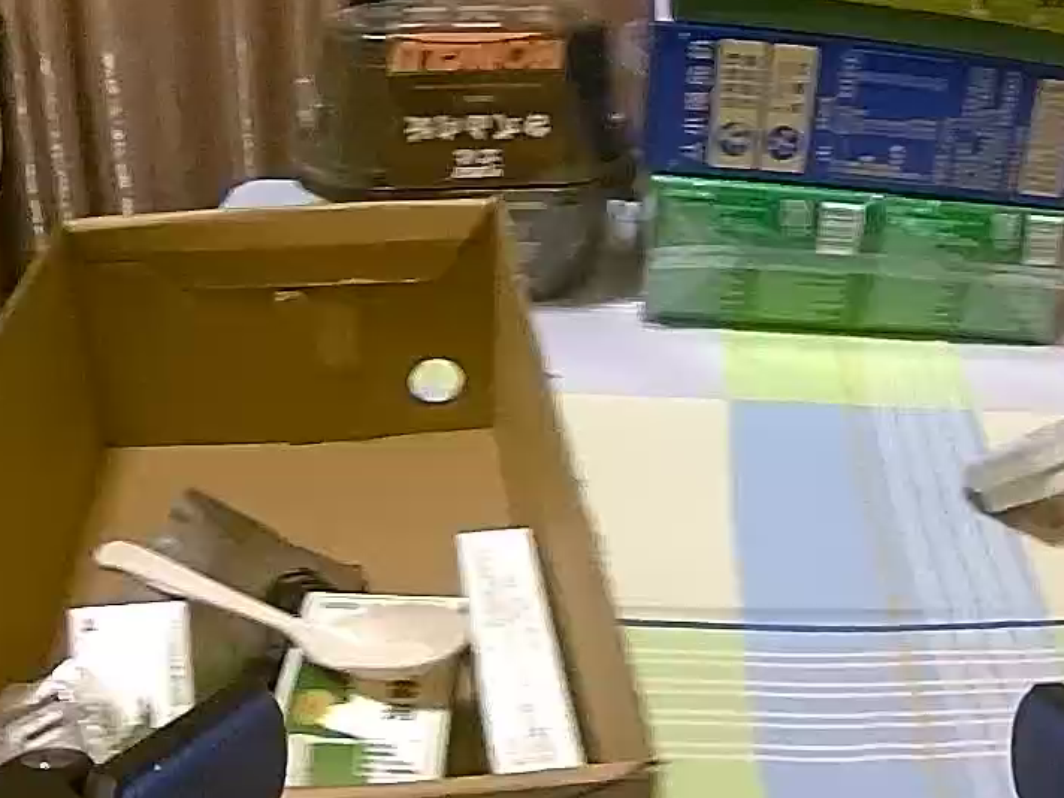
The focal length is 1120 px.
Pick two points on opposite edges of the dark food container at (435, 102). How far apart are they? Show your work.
Physical size ≈ 19.8 cm
Edge pixels: (322, 49), (626, 186)
Size in pixels = sqrt((626 - 322)^2 + (186 - 49)^2) = 333 px
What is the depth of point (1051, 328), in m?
0.697
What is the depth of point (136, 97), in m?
1.552
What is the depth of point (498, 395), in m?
0.546
